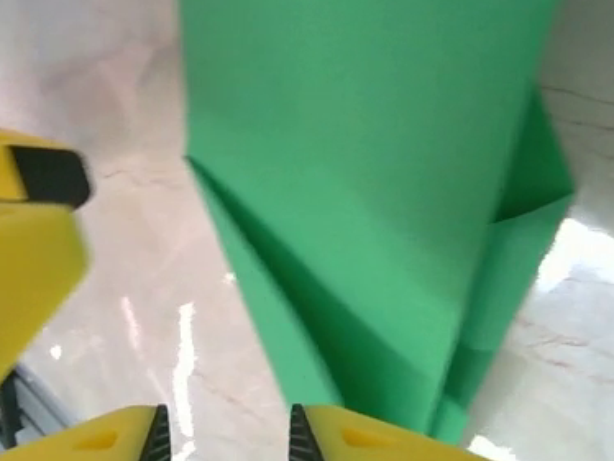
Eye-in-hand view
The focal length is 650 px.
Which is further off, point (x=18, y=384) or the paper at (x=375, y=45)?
I'd go with point (x=18, y=384).
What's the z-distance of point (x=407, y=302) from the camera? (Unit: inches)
I'd say 6in.
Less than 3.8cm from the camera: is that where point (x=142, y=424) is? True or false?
False.
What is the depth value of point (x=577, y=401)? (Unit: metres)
About 0.13m.
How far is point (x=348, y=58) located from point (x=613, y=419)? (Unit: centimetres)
My estimate is 8cm.
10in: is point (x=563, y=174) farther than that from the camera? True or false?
False.
